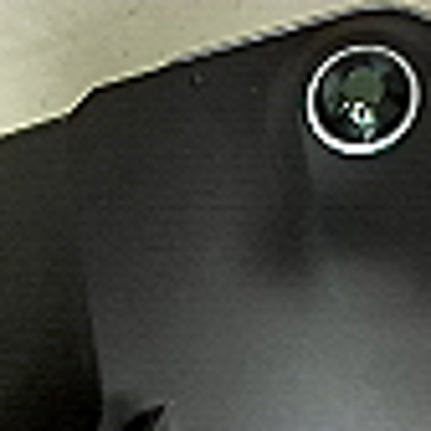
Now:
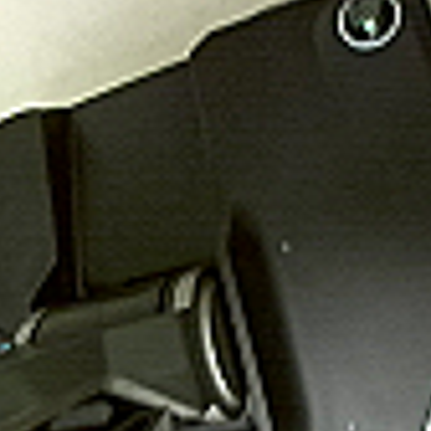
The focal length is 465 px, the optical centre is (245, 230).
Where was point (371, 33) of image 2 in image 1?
[366, 129]
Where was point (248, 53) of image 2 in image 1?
[157, 134]
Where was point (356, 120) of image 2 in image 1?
[334, 277]
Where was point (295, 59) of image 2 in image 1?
[233, 153]
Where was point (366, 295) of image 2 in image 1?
out of view
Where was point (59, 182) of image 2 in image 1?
out of view
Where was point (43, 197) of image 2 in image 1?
out of view
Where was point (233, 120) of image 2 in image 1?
[127, 250]
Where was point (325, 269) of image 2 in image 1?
out of view
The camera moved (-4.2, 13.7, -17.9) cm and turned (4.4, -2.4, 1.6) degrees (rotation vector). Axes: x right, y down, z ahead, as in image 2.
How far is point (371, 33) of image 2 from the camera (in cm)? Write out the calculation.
In image 1: (366, 129)
Lens distortion: small
Without the rotation = (366, 129) rotated by (-4.4, 2.4, -1.6) degrees = (383, 161)
Disparity in y = 161 - 33 = 128 px
Pixels from centre = 161 - 230 = -69 px
Depth = (focal length * move down - pixels from centre * move ahead) / disparity = (465 * 13.7 - (-69) * (-17.9)) / 128 = (6370.5 - 1235.1) / 128 = 5135.4 / 128 = 40.1 cm
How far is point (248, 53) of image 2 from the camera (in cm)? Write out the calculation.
In image 1: (157, 134)
Lens distortion: small
Without the rotation = (157, 134) rotated by (-4.4, 2.4, -1.6) degrees = (176, 173)
Disparity in y = 173 - 53 = 120 px
Pixels from centre = 173 - 230 = -57 px
Depth = (focal length * move down - pixels from centre * move ahead) / disparity = (465 * 13.7 - (-57) * (-17.9)) / 120 = (6370.5 - 1020.3) / 120 = 5350.2 / 120 = 44.6 cm
